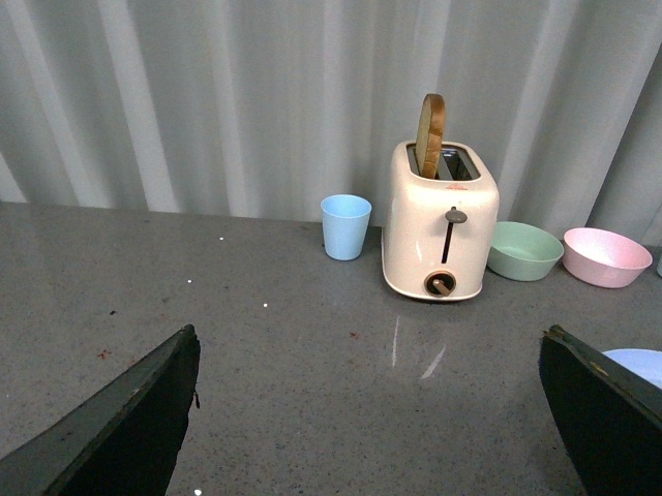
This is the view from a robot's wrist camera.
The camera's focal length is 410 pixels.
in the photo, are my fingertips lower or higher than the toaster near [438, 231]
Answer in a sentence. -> In the photo, the fingertips appear lower than the toaster near [438, 231].
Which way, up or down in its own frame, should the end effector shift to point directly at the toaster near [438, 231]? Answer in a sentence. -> In the gripper's frame, the vertical direction toward the toaster near [438, 231] is down.
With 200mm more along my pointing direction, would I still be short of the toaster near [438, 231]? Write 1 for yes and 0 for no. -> 1
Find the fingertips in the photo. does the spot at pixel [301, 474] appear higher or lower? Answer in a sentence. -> In the photo, the spot at pixel [301, 474] appears lower than the fingertips.
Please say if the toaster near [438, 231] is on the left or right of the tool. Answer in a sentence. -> The lateral correction needed for the toaster near [438, 231] is to the right.
